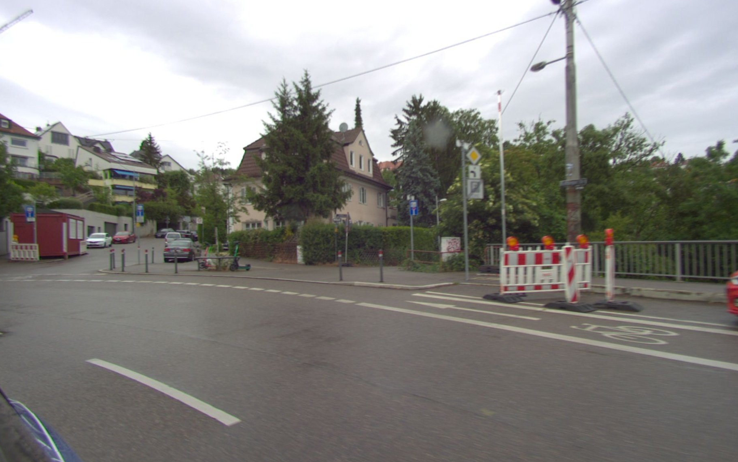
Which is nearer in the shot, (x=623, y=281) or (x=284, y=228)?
(x=623, y=281)

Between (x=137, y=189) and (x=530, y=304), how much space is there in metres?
73.8

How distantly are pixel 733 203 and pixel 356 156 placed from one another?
88.7 ft

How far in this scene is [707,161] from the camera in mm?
26019

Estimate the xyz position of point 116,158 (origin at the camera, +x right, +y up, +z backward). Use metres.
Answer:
(-47.18, 13.11, -75.29)

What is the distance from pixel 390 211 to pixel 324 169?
1921cm

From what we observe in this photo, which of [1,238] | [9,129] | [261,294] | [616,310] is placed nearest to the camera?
[616,310]

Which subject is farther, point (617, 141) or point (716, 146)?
point (617, 141)

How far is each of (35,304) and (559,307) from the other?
1173 cm

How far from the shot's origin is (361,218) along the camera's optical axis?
122ft

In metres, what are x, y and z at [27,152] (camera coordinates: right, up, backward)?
(-60.16, 13.44, -70.75)

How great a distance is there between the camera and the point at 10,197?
29.7 m

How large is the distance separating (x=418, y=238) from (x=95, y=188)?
196 ft

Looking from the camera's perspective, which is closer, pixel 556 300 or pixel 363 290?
pixel 556 300

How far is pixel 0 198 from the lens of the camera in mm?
25927

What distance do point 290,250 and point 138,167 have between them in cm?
6331

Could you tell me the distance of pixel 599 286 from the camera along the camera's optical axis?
9134 mm

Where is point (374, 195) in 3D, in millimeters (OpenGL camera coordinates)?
(551, 3493, -40493)

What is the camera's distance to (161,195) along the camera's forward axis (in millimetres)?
69113

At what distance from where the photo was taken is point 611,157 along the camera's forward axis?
1012 inches

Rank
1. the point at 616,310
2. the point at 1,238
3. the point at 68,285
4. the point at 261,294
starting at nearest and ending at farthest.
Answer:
the point at 616,310
the point at 261,294
the point at 68,285
the point at 1,238

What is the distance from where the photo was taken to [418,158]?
38777mm

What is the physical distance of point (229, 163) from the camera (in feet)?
59.5
